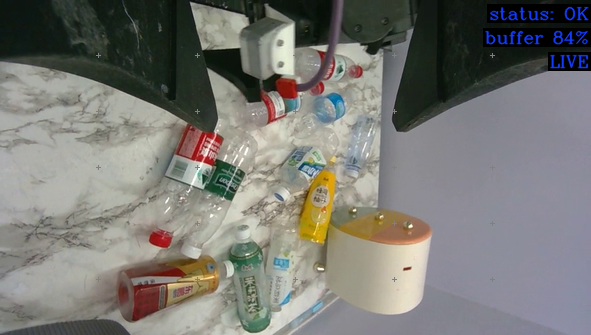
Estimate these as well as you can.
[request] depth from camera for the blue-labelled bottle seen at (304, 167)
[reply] About 636 millimeters.
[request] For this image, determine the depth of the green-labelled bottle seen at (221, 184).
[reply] About 499 millimeters.
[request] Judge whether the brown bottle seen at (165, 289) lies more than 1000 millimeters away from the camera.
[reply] No.
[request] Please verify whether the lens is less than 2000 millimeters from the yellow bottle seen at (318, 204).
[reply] Yes.
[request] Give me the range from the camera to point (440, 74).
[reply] About 101 millimeters.
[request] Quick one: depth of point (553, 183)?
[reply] About 724 millimeters.
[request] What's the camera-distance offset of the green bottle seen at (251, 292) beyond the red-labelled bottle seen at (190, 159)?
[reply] About 121 millimeters.
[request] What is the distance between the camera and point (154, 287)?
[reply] About 429 millimeters.
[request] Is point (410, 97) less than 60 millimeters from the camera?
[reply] No.
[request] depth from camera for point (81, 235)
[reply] About 414 millimeters.
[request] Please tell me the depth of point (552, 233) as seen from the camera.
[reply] About 738 millimeters.
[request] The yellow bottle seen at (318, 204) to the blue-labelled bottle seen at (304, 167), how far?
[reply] About 113 millimeters.
